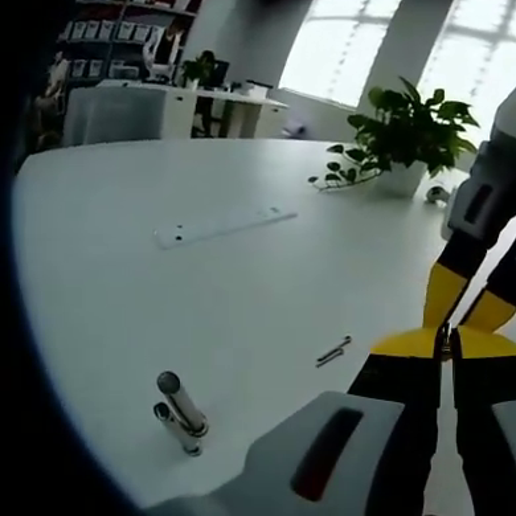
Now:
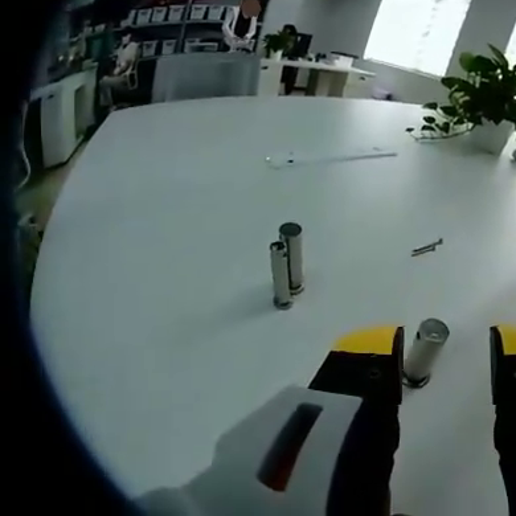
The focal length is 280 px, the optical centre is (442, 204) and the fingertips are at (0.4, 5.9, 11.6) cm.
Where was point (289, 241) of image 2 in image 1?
[173, 398]
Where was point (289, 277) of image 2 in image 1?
[185, 424]
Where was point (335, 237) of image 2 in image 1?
[230, 345]
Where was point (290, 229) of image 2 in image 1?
[169, 383]
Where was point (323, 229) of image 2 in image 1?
[217, 335]
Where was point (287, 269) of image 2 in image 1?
[182, 419]
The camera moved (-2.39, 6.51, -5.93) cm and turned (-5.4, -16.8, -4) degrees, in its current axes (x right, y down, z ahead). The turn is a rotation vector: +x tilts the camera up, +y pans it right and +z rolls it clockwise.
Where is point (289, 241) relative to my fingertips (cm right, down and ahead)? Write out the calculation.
In image 1: (173, 398)
Lens distortion: too large to triangulate
Depth: about 19.1 cm
Right of the camera: about -11.8 cm
Down from the camera: about 2.8 cm
From the fingertips = (right, down, depth) - fingertips = (-11.8, 2.8, 19.1) - (0.4, 5.9, 11.6) = (-12.2, -3.1, 7.5) cm
If I closed now, would that point be between the fingertips? no
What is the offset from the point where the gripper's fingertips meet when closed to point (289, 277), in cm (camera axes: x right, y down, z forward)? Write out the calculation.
In image 1: (185, 424)
Lens distortion: too large to triangulate
Depth: about 20.9 cm
Right of the camera: about -13.2 cm
Down from the camera: about 6.2 cm
From the fingertips = (right, down, depth) - fingertips = (-13.2, 6.2, 20.9) - (0.4, 5.9, 11.6) = (-13.6, 0.3, 9.3) cm
If I closed now, would that point be between the fingertips? no
